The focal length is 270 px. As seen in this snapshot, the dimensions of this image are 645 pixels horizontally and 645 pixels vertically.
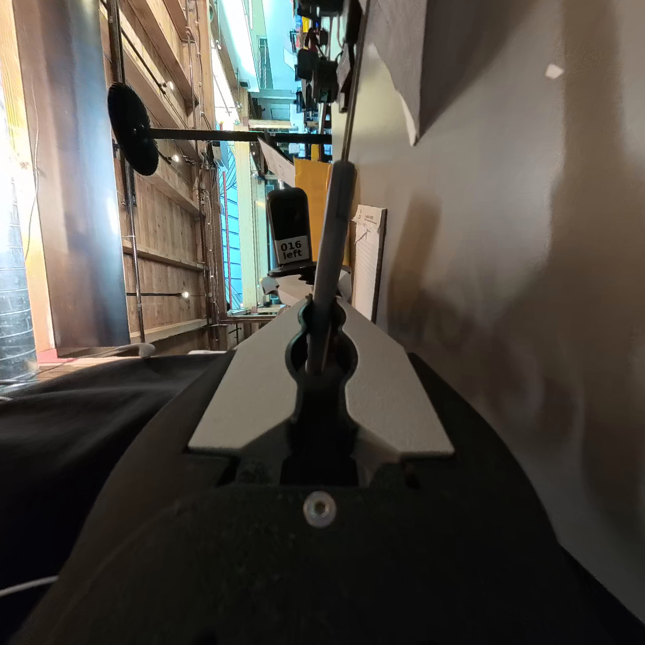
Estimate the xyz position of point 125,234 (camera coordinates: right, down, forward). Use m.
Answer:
(-2.485, -1.104, 3.412)

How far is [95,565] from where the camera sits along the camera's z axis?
0.151 feet

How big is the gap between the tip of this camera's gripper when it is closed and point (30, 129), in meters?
2.96

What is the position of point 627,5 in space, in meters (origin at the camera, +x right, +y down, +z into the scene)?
(0.091, -0.095, 0.081)

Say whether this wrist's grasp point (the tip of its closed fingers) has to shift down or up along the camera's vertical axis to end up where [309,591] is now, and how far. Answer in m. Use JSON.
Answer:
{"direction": "down", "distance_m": 0.055}

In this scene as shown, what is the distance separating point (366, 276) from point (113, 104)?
1.71 metres

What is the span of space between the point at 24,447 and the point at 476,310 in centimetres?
34.5

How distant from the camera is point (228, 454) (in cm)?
6.3

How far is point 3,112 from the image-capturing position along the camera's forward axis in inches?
59.08

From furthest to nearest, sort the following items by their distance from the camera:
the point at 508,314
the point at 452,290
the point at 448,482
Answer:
1. the point at 452,290
2. the point at 508,314
3. the point at 448,482

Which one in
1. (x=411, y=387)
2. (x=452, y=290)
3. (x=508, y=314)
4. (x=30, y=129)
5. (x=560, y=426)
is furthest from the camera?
(x=30, y=129)

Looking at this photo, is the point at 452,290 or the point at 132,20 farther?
the point at 132,20

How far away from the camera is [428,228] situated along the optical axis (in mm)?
210

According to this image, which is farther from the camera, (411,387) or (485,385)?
(485,385)

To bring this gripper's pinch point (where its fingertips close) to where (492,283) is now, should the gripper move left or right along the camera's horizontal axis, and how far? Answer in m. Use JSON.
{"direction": "right", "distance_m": 0.088}

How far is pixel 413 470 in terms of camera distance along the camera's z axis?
0.199ft

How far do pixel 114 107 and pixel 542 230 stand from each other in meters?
1.90

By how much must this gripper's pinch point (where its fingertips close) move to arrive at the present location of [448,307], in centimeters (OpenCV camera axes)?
(8.6, 0.4, 3.1)

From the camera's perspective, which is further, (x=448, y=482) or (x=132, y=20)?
(x=132, y=20)

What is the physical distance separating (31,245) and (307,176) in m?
2.43

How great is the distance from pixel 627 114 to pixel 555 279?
5.2 centimetres

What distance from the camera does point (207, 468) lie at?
6.0cm

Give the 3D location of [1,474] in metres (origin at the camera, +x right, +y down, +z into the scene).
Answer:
(-0.231, 0.109, 0.194)

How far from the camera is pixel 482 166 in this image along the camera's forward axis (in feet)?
0.48

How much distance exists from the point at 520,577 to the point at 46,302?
9.208 ft

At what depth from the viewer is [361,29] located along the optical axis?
0.38m

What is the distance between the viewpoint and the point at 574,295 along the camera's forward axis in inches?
3.90
